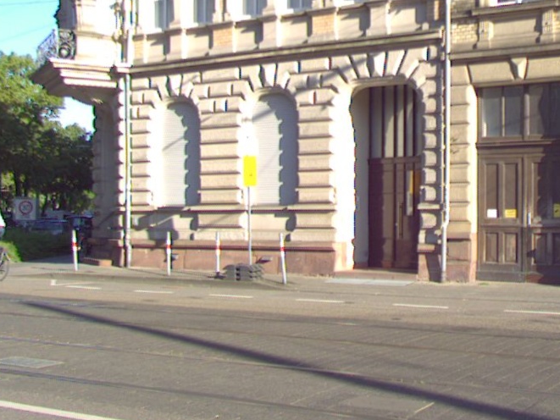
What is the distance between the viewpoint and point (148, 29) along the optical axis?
22096mm

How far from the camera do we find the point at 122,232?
22017mm

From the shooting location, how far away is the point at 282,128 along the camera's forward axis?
64.3ft

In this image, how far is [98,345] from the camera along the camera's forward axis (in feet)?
32.5

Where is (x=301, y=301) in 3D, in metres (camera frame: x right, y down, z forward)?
(0.41, 1.63, 15.60)

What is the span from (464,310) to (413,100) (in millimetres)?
6378

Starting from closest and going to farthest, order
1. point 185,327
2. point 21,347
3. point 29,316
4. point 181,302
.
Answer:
point 21,347 → point 185,327 → point 29,316 → point 181,302

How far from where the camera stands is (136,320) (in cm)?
1250

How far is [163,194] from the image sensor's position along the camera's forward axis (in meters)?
21.7

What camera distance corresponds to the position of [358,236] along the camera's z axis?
19.3 m

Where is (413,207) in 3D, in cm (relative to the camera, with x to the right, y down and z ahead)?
(299, -5, 1860)

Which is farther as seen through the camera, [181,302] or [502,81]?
[502,81]

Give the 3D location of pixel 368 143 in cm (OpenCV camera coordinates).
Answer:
(209, -151, 1959)

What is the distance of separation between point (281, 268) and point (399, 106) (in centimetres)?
446

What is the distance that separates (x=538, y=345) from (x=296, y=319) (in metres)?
4.17

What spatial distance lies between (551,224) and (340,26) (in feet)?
20.9

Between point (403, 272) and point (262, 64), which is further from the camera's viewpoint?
point (262, 64)

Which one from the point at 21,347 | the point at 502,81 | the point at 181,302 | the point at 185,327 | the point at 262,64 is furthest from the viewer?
the point at 262,64

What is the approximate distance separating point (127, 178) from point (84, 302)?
701 centimetres

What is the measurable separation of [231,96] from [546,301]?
915 cm

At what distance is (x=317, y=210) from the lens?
18.7 m

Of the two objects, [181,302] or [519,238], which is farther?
[519,238]

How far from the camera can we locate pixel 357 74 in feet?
59.7
